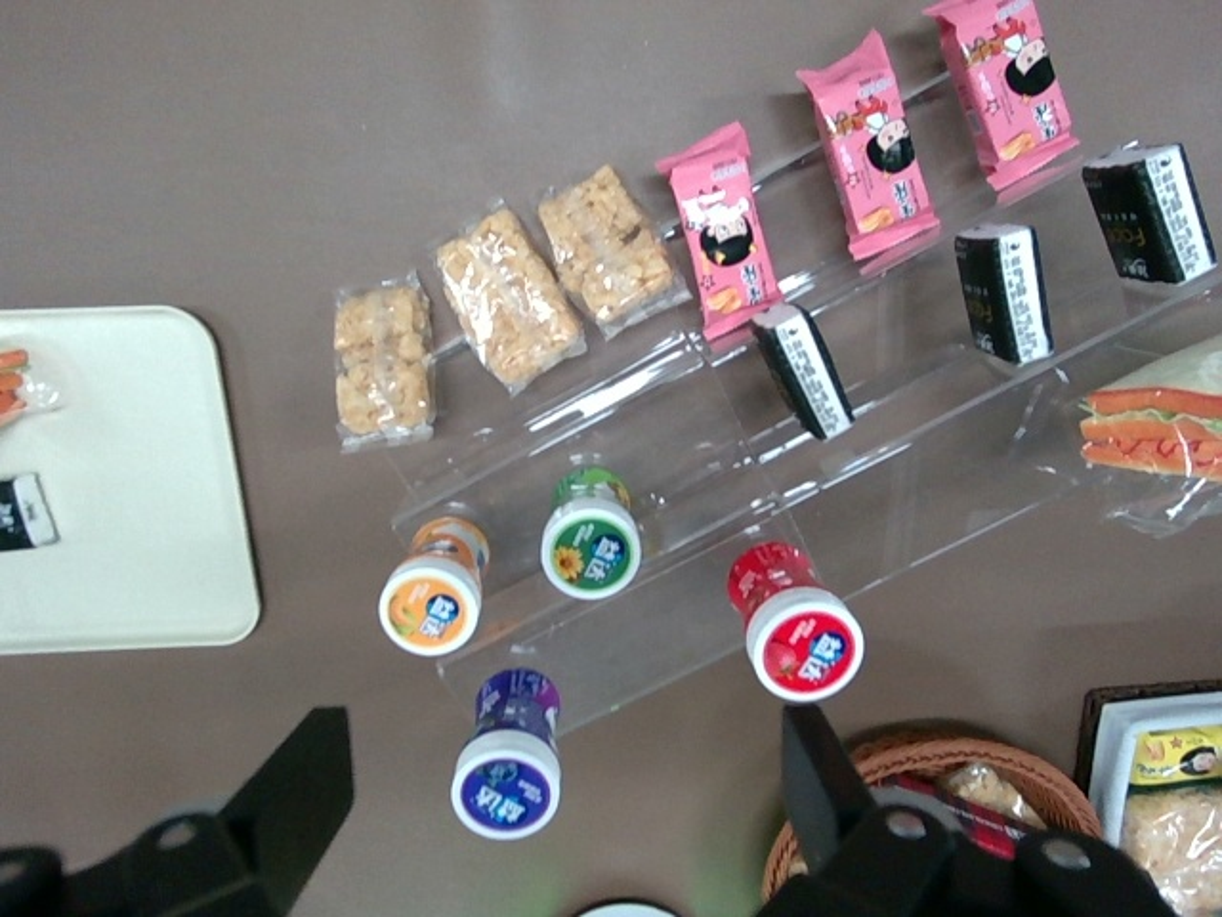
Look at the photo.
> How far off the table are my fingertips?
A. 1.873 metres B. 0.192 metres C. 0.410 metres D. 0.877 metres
C
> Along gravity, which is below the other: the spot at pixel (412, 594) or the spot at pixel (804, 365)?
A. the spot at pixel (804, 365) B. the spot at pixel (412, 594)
A
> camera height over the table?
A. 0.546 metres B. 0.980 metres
A
